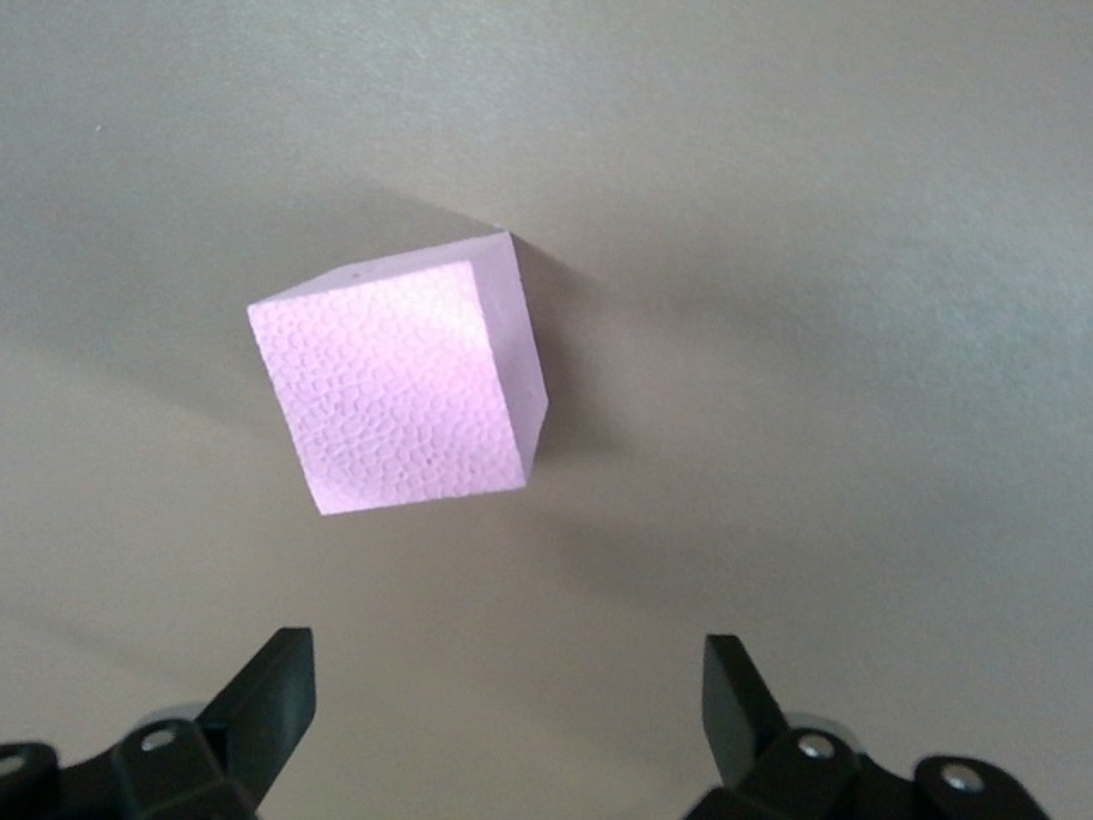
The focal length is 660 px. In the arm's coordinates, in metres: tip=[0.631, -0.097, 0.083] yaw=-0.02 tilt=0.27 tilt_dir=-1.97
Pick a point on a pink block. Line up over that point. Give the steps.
Pink block: at (400, 357)
Going straight down, the gripper lands at: (546, 506)
Gap right in the image ~ -0.027 m
Gap up in the image ~ 0.073 m
Image right, in the arm's axes = (cos(yaw), sin(yaw)) = (cos(-0.02), sin(-0.02)) = (1.000, -0.020)
Image up, in the arm's axes = (-sin(yaw), cos(yaw)) = (0.020, 1.000)
Move = gap right * image right + gap up * image up = -0.027 * (1.000, -0.020) + 0.073 * (0.020, 1.000) = (-0.026, 0.074) m
Goal = tip + move = (0.631, -0.097) + (-0.026, 0.074) = (0.605, -0.023) m
Length of the move = sqrt((-0.026)**2 + 0.074**2) = 0.078 m
Lined up before the move (within 0.02 m)? 0.078 >= 0.02, so no
